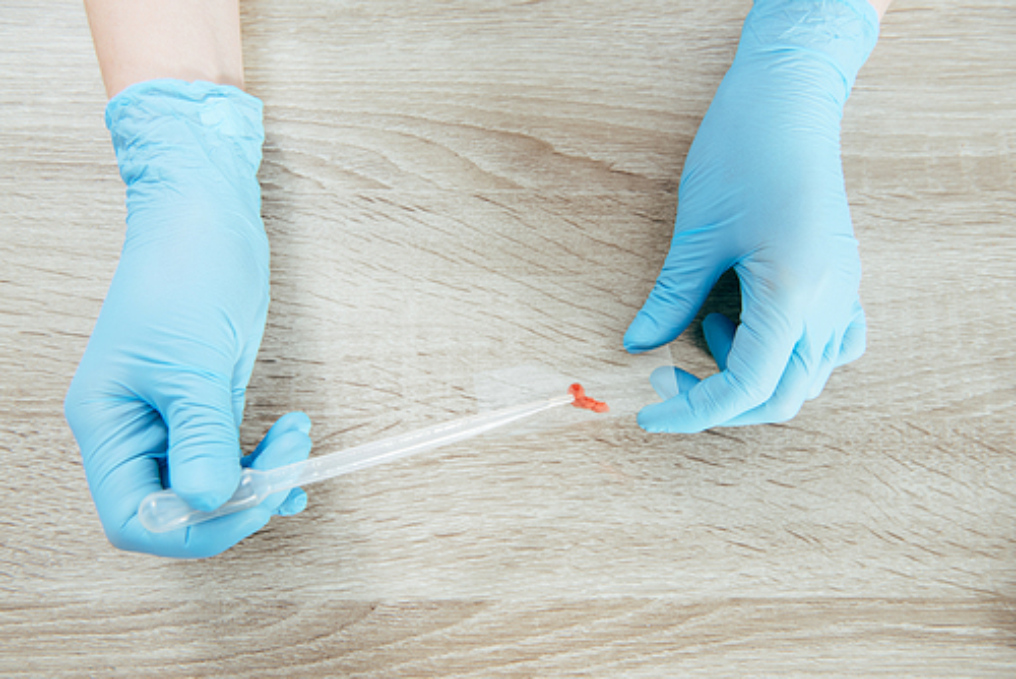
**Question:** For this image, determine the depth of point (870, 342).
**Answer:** 23.6 cm

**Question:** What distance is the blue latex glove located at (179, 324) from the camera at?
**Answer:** 20.6 cm

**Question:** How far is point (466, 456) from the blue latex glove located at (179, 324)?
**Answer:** 11.0 cm

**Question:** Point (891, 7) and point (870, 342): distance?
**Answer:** 15.0 cm

